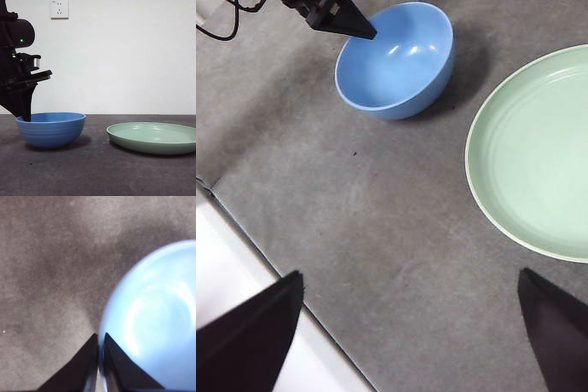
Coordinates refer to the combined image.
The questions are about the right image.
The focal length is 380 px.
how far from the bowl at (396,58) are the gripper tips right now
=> about 38.4 centimetres
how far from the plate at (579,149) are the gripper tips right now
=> about 26.7 centimetres
